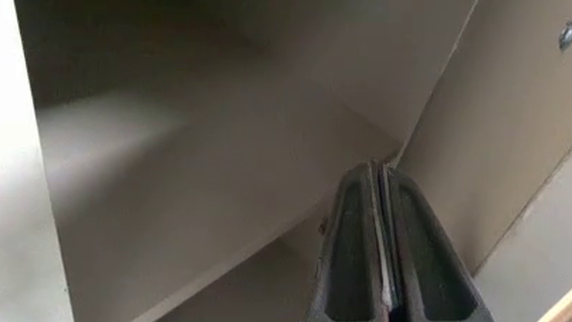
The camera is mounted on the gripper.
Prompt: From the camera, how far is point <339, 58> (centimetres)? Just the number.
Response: 51.8

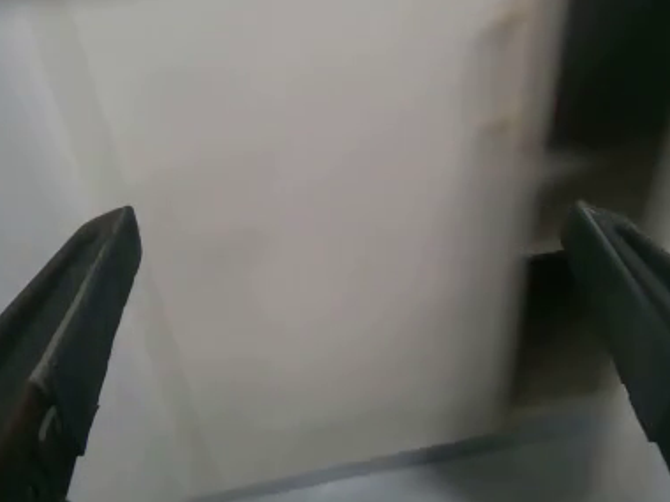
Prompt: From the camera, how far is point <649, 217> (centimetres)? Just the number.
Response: 64.6

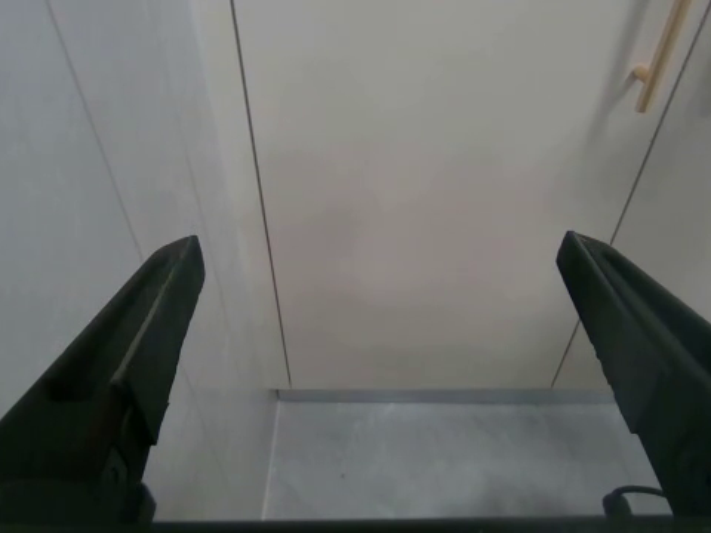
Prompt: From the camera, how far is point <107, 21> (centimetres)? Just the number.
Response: 24.3

